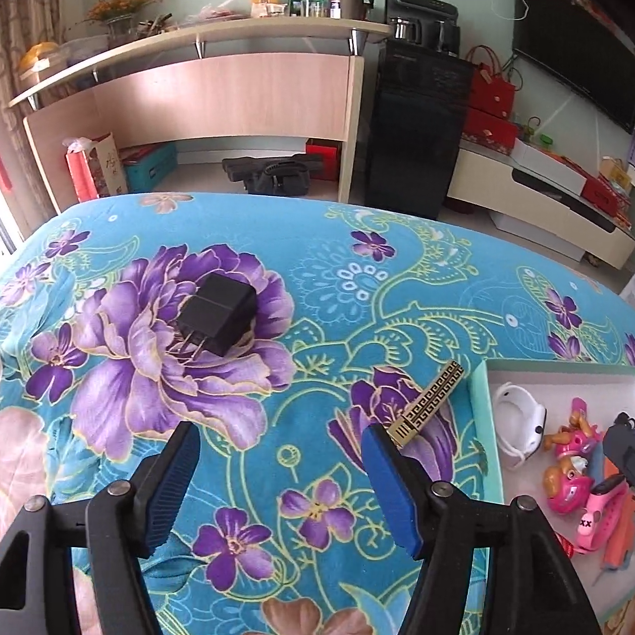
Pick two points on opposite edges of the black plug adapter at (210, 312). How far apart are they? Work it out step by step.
True size ≈ 4.8 cm
Opposite edges: (191, 296), (241, 337)
Apparent size = √((241 - 191)² + (337 - 296)²) = 65 px
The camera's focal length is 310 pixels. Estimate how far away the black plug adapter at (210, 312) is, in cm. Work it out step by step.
Distance = focal length × true size / apparent size = 310 × 4.8 / 65 = 22.9 cm
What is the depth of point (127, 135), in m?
1.136
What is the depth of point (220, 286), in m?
0.223
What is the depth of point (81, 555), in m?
0.129
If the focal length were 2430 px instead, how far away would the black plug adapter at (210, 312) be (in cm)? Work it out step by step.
Distance = focal length × true size / apparent size = 2430 × 4.8 / 65 = 179.4 cm
